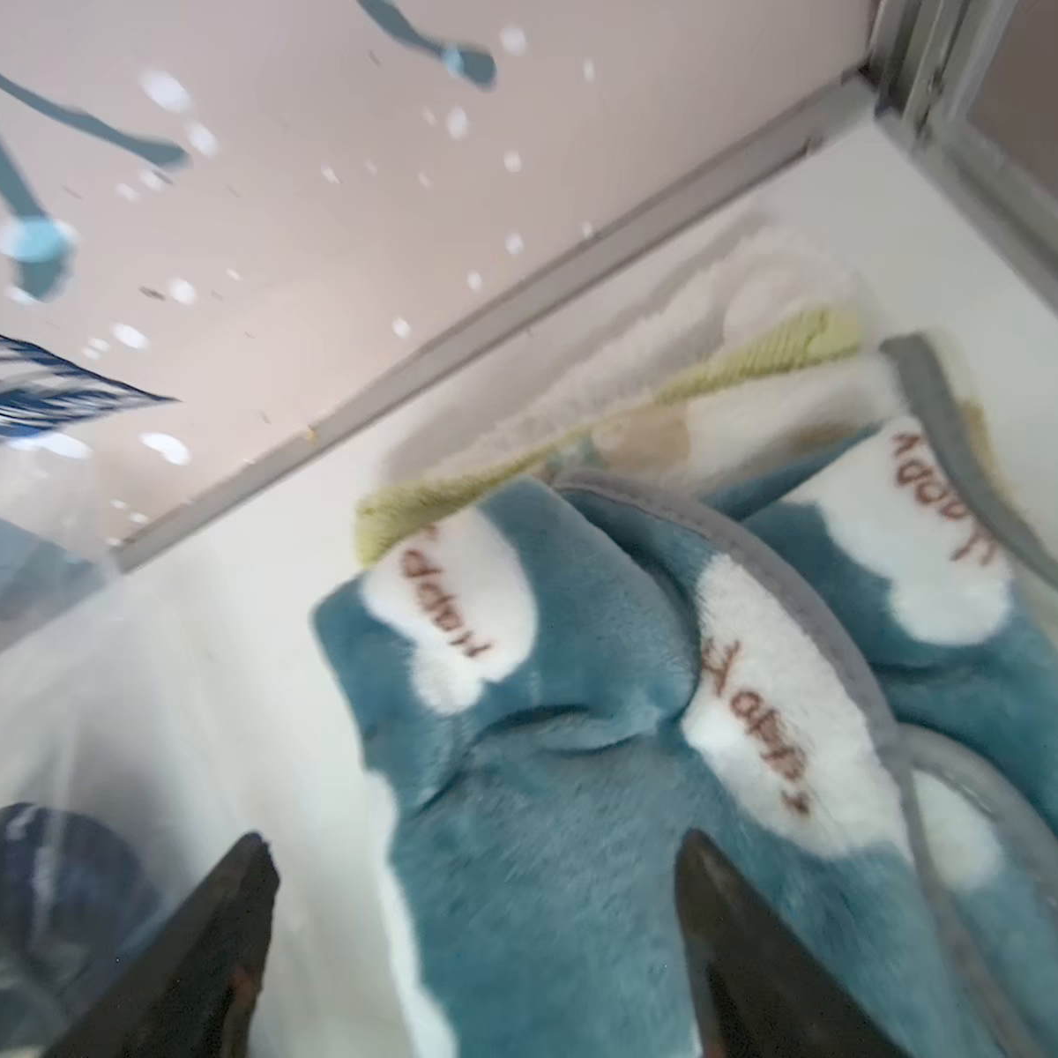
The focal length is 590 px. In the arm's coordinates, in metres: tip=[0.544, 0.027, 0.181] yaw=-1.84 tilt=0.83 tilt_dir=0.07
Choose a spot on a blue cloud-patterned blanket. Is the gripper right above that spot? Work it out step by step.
Blue cloud-patterned blanket: pixel (623, 663)
Going straight down, the gripper lands at: (558, 809)
Gap right in the picture: about 0.019 m
Gap up in the picture: about 0.035 m
Picture right, in the arm's axes = (cos(yaw), sin(yaw)) = (cos(-1.84), sin(-1.84)) = (-0.266, -0.964)
Picture up, in the arm's axes = (-sin(yaw), cos(yaw)) = (0.964, -0.266)
Move = gap right * picture right + gap up * picture up = 0.019 * (-0.266, -0.964) + 0.035 * (0.964, -0.266) = (0.029, -0.028) m
Target = tip + move = (0.544, 0.027) + (0.029, -0.028) = (0.573, -0.001) m
Length of the move = sqrt(0.029^2 + (-0.028)^2) = 0.040 m
Lined up (within 0.02 m)? 0.040 >= 0.02, so no
